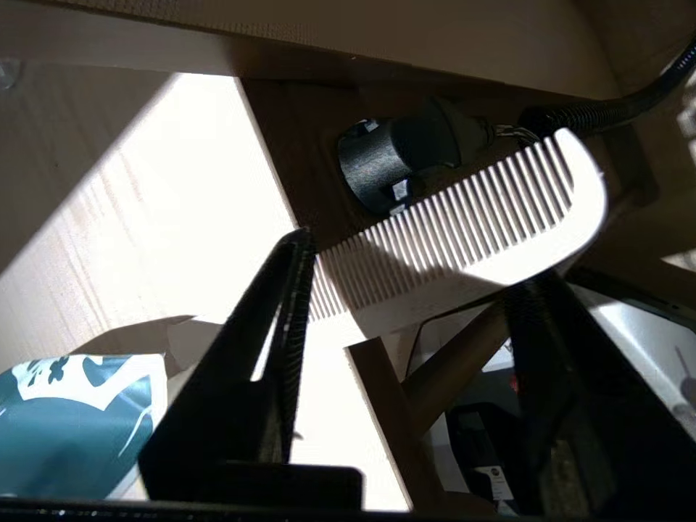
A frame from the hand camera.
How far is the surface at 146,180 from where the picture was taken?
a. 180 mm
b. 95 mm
a

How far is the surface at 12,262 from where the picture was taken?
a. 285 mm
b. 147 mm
a

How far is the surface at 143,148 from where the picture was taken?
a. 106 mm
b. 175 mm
b

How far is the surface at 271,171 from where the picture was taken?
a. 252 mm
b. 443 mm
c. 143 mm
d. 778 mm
c

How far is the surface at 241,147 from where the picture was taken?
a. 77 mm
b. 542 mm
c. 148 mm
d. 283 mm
c

